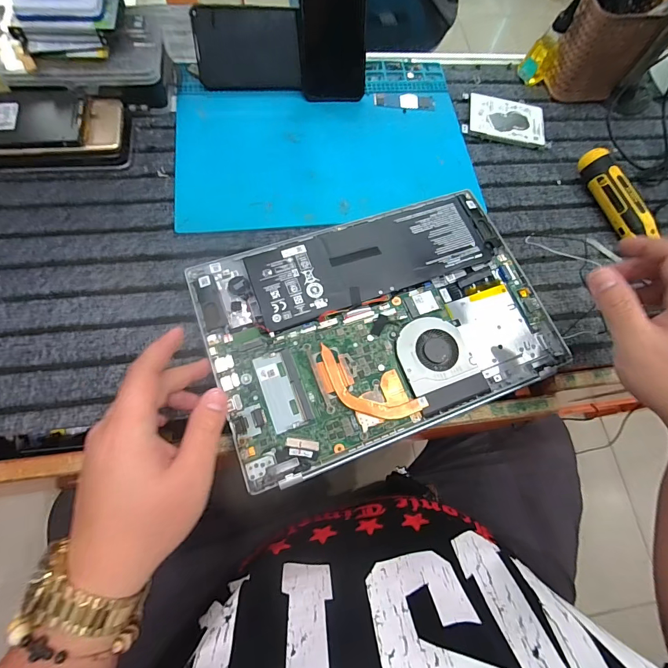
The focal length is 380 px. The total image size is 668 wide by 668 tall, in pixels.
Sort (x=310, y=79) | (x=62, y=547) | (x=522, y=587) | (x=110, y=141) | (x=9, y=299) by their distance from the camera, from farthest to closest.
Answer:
1. (x=310, y=79)
2. (x=110, y=141)
3. (x=9, y=299)
4. (x=522, y=587)
5. (x=62, y=547)

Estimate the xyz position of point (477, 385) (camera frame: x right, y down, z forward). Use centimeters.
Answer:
(13.5, 4.8, 35.4)

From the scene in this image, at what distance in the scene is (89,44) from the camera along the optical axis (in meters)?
0.388

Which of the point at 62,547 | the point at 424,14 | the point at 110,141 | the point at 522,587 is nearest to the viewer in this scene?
the point at 62,547

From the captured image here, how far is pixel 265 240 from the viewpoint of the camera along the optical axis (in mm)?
407

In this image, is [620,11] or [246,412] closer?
[246,412]

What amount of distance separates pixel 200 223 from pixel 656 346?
0.415 m

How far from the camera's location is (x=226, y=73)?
0.457 m

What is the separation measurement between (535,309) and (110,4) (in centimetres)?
53.0

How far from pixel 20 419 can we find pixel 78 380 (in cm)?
5.2

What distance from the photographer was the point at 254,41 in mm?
444

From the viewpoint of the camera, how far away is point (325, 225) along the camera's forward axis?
0.414 meters

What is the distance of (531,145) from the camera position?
18.44 inches

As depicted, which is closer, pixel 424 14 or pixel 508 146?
pixel 508 146

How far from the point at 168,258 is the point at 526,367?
0.373 meters

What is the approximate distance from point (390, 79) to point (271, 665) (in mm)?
612

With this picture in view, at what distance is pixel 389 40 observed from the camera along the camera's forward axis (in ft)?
1.685

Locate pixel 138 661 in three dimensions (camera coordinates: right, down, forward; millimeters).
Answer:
(-197, 332, 396)

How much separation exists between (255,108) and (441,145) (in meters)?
0.232

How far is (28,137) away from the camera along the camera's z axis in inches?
15.24

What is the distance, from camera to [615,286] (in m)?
0.278

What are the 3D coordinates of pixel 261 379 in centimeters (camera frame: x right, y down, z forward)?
(-6.5, 4.1, 34.5)
